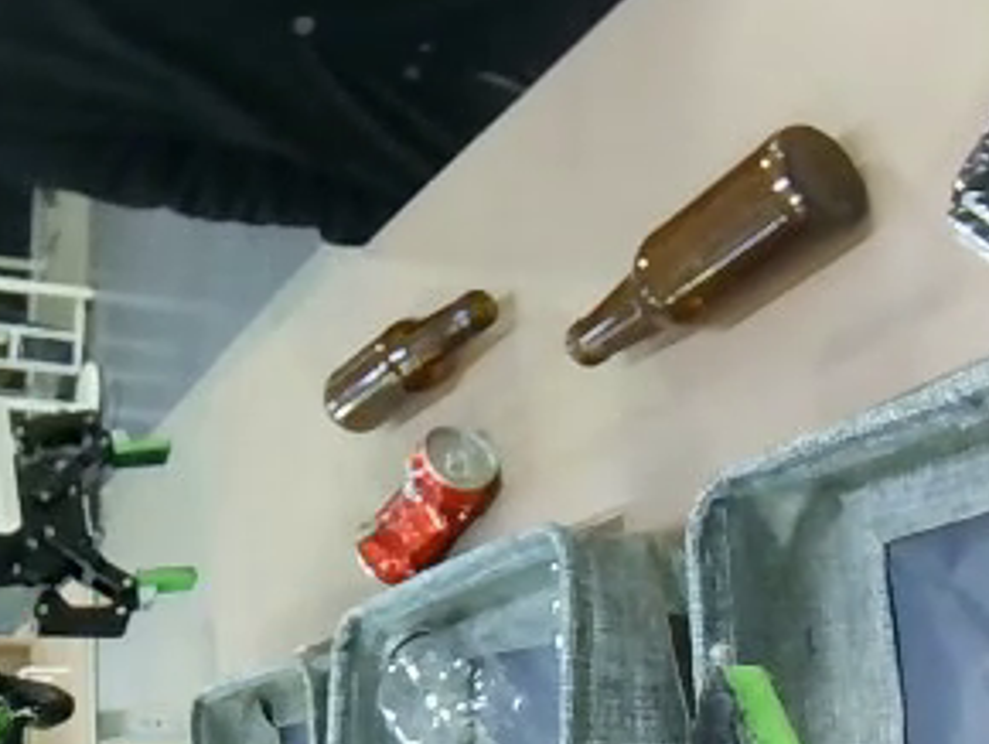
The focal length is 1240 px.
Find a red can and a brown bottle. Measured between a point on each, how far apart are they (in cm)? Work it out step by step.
Red can: at (451, 476), depth ≈ 78.5 cm
Brown bottle: at (792, 192), depth ≈ 50.0 cm
Gap in the image plane ≈ 17.7 cm
Depth gap = 78.5 - 50.0 = 28.5 cm
Total distance = sqrt(gap in the image plane^2 + depth gap^2) = sqrt(17.7^2 + 28.5^2) = 33.5 cm
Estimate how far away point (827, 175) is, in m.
0.50
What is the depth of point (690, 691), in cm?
54.1
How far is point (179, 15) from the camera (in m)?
0.94
